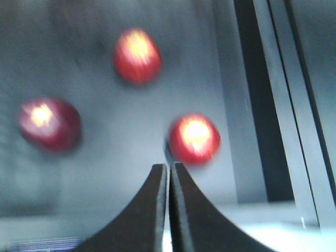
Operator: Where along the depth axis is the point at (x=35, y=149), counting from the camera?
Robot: Roughly 372 mm.
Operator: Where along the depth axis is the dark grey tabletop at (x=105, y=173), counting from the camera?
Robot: Roughly 374 mm.
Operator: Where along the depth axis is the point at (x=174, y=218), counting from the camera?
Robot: Roughly 92 mm.
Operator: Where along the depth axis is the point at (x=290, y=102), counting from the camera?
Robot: Roughly 357 mm.
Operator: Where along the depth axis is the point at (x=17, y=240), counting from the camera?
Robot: Roughly 269 mm.
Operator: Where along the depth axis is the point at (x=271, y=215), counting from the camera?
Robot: Roughly 303 mm.
